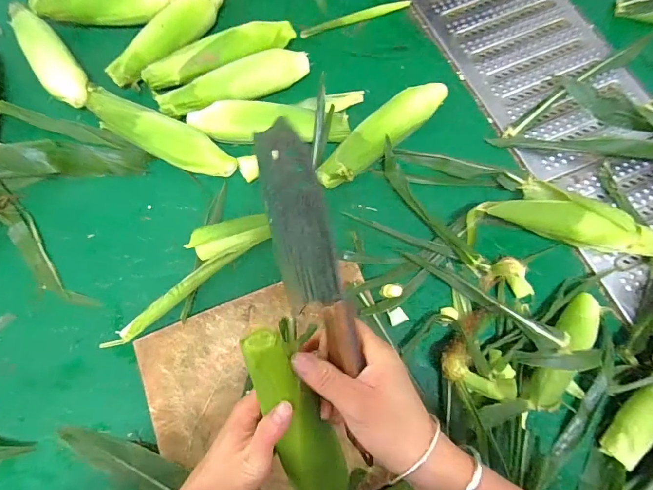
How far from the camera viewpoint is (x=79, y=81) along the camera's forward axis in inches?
21.70

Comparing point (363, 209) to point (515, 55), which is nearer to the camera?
point (363, 209)

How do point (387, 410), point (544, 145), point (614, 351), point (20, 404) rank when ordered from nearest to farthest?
point (387, 410) < point (20, 404) < point (614, 351) < point (544, 145)

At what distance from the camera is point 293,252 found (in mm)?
347

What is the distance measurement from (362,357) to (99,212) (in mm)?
426

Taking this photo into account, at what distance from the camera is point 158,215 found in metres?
0.530

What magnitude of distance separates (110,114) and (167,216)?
0.168 meters

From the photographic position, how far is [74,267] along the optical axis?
1.648 ft

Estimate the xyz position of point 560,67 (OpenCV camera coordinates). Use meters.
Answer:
(0.374, -0.285, 0.632)

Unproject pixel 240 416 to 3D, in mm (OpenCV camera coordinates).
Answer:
(-75, 148, 332)

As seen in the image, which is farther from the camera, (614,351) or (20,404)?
(614,351)

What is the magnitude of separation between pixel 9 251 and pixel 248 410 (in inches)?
15.91

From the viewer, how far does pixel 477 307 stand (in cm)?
50.9

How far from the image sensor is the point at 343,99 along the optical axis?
0.597 m

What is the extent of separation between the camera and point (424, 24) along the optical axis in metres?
0.661

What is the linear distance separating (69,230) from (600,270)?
0.721 metres

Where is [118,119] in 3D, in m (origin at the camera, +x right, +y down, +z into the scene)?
(-0.293, -0.176, 0.535)

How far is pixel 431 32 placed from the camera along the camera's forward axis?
658 millimetres

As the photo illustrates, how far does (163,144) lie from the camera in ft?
1.709

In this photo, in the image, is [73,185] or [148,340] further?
[73,185]

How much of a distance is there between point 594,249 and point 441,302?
0.223m

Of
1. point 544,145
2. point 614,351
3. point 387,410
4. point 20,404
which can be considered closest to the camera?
point 387,410

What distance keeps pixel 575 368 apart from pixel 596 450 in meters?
0.097
